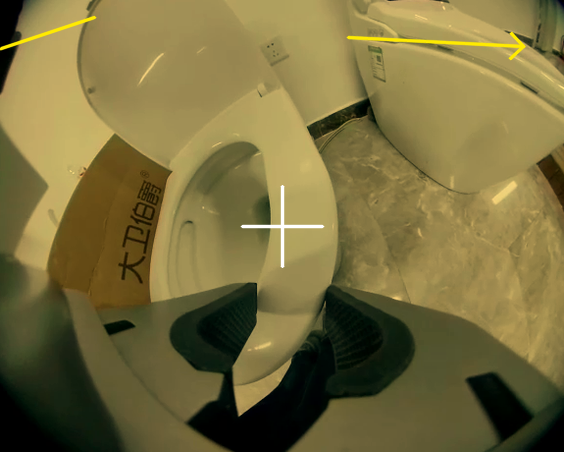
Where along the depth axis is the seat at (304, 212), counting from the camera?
Approximately 116 mm.

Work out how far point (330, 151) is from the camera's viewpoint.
That's 608 mm.

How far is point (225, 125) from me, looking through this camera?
Approximately 236 mm.

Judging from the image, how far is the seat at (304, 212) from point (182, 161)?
Close to 337 mm.

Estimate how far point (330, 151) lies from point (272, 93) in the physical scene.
Around 490 mm, point to point.

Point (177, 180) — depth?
It's about 287 mm away.

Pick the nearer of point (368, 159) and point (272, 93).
Point (272, 93) is the nearer one.

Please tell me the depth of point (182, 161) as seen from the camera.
Close to 293 mm.

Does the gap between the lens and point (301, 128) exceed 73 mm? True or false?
True.

